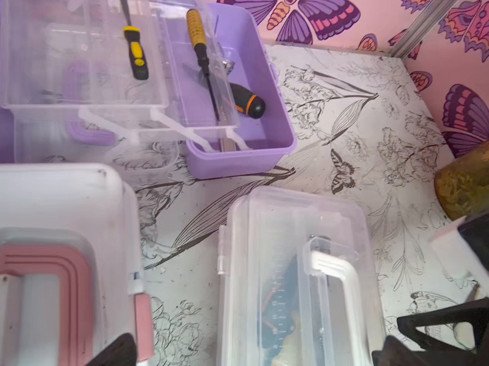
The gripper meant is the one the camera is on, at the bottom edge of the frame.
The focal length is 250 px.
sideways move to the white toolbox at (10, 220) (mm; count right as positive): -167
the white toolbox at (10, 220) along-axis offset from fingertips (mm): 84
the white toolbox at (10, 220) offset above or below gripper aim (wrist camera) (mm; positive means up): +5
